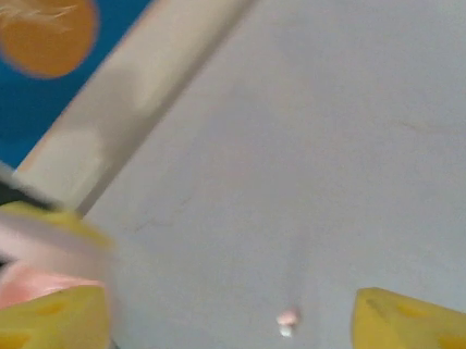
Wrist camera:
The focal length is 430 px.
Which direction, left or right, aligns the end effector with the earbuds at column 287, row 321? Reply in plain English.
In the photo, the earbuds at column 287, row 321 is found to the right of the gripper.

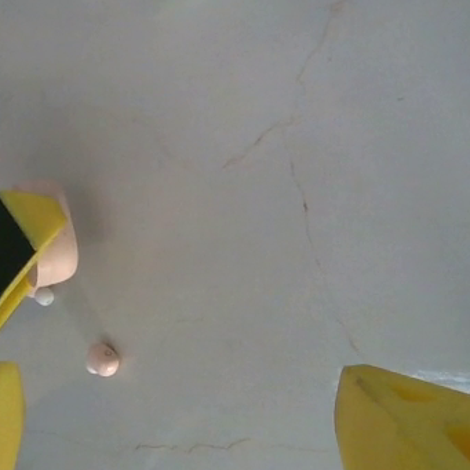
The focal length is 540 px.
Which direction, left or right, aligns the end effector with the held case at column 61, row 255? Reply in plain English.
In the photo, the held case at column 61, row 255 is found to the left of the gripper.

